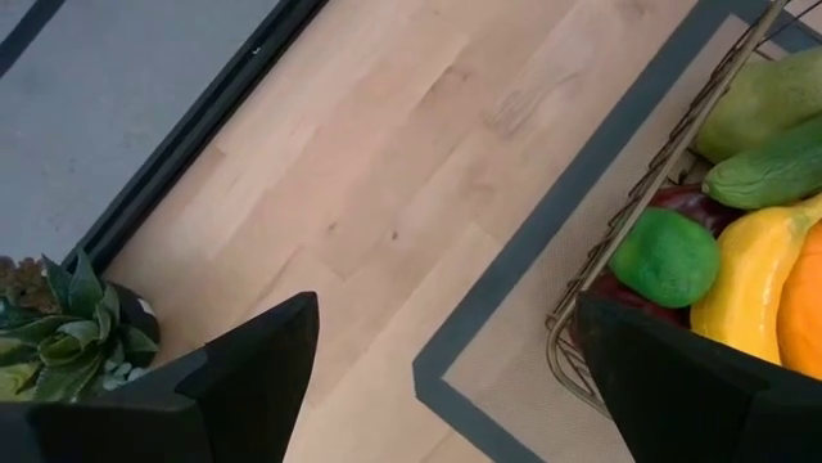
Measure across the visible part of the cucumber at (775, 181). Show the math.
Actual size ≈ 3.4 cm
Endpoints: (759, 147), (786, 204)
Apparent size = √((786 − 759)² + (204 − 147)²) = 63 px
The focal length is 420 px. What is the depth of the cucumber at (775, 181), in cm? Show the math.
Depth = focal length × actual size ÷ apparent size = 420 × 3.4 ÷ 63 = 22.7 cm
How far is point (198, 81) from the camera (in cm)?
33.2
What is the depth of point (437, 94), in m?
0.336
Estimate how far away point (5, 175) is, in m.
0.352
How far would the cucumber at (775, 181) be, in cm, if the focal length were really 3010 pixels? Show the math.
Depth = focal length × actual size ÷ apparent size = 3010 × 3.4 ÷ 63 = 162.4 cm
